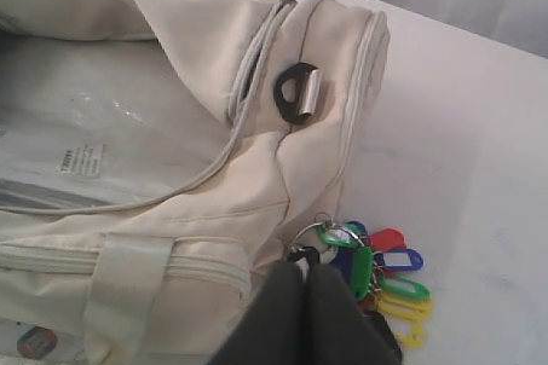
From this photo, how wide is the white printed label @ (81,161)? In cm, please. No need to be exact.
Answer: Roughly 3 centimetres.
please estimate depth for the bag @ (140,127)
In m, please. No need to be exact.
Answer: About 0.51 metres from the camera.
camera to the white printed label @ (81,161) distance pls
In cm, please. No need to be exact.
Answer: Roughly 47 centimetres.
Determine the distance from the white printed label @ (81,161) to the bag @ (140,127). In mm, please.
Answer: My estimate is 59 millimetres.
